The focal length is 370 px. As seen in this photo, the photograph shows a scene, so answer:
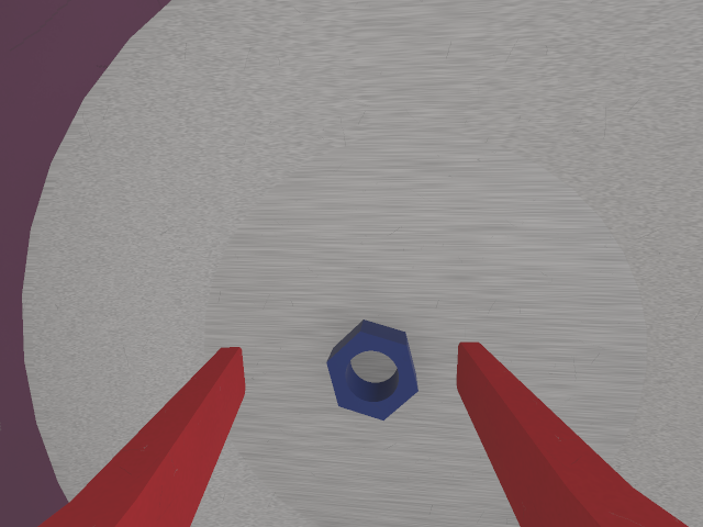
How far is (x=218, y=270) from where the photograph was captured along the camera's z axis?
0.430 ft

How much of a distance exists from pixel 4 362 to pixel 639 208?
0.236 metres

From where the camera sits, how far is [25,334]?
0.405 ft

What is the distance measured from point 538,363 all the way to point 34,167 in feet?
0.632

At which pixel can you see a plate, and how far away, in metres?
[388, 219], 0.122 metres

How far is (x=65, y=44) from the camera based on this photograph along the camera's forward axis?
0.131 metres

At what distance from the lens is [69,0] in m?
0.129

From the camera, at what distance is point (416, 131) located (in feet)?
0.385

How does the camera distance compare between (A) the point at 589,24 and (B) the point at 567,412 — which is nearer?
(A) the point at 589,24

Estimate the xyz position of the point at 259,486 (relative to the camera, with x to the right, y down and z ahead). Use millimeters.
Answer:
(-34, 84, 140)

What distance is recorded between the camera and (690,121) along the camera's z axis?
100 millimetres

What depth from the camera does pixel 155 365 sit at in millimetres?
133

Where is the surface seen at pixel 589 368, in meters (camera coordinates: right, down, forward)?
(0.077, 0.034, 0.121)

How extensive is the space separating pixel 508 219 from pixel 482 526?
0.108 metres

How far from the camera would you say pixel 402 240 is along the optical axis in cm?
12.2

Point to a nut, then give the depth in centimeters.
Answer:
[366, 391], 12.3 centimeters

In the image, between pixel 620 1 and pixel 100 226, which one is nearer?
pixel 620 1

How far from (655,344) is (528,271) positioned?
0.147 feet
